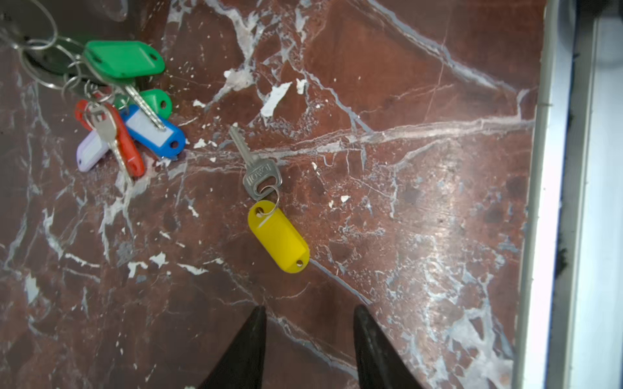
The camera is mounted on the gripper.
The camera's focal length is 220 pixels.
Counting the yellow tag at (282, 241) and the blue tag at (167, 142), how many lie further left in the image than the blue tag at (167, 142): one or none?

none

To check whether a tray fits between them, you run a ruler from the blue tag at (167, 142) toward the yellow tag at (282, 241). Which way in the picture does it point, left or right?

right

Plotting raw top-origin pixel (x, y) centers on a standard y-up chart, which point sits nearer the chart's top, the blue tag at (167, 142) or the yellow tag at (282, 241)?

the yellow tag

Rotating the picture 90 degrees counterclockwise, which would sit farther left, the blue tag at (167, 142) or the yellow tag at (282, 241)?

the blue tag

